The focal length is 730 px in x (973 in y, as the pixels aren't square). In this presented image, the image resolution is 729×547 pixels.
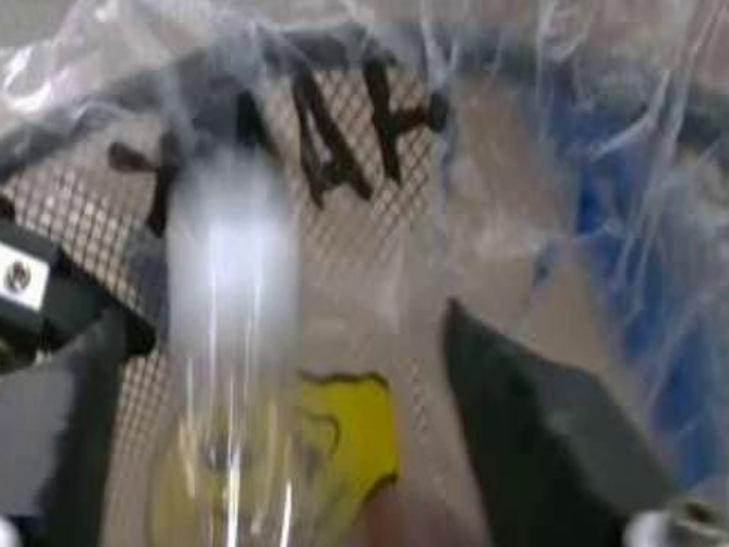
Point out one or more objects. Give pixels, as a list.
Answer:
- clear bottle (232, 463)

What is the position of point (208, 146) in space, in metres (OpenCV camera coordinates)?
(-0.042, -0.025, 0.194)

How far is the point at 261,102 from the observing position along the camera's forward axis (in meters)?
0.195

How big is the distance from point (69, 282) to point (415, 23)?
10.0cm

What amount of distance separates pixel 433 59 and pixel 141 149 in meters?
0.077

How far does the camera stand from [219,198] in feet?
0.632

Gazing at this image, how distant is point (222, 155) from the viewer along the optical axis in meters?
0.195

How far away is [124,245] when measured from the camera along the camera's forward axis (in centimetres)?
19.3

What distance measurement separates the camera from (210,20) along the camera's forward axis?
19.1cm

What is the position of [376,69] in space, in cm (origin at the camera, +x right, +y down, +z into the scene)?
(0.2, -3.9, 19.7)

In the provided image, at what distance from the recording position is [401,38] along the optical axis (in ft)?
0.643

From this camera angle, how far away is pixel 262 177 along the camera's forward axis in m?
0.196

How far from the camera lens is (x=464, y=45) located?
7.67 inches
